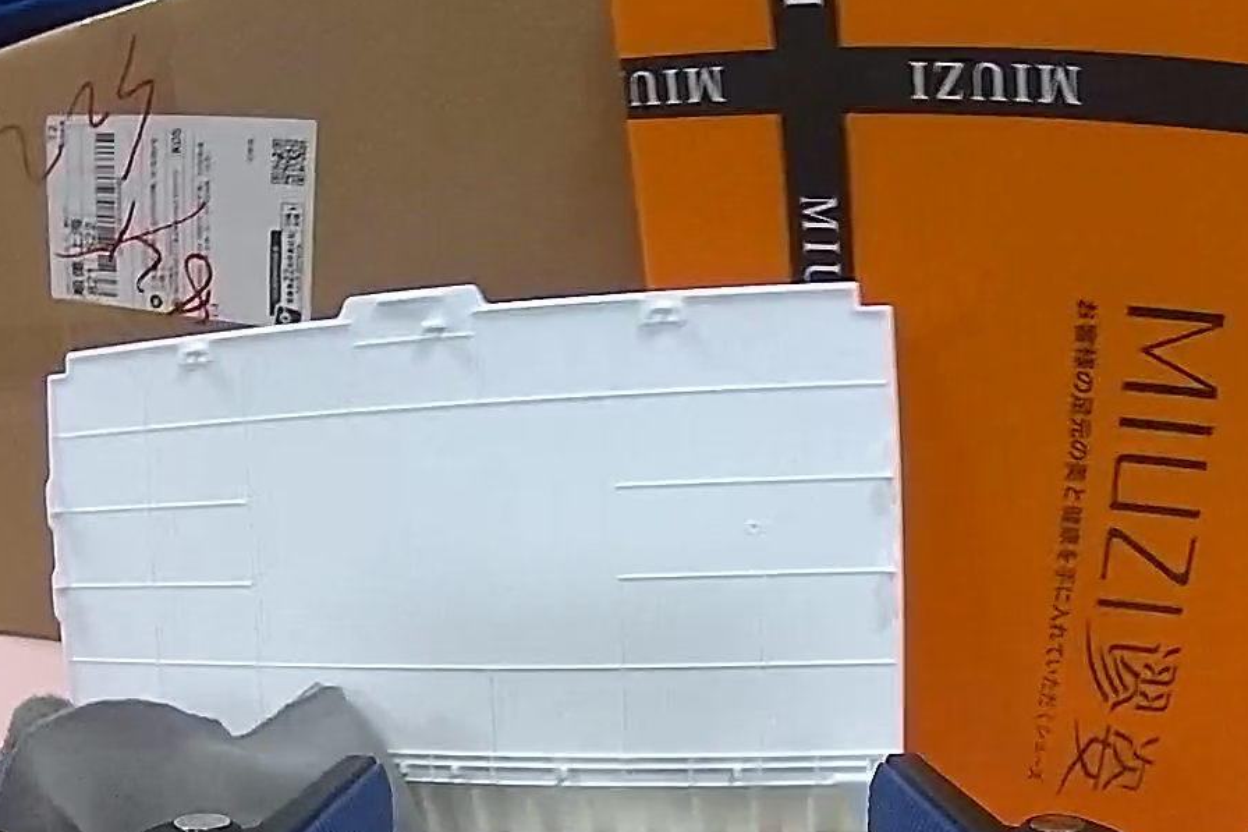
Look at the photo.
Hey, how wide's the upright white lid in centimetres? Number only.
10.8
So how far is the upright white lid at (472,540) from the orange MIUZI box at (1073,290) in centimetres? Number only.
14.1
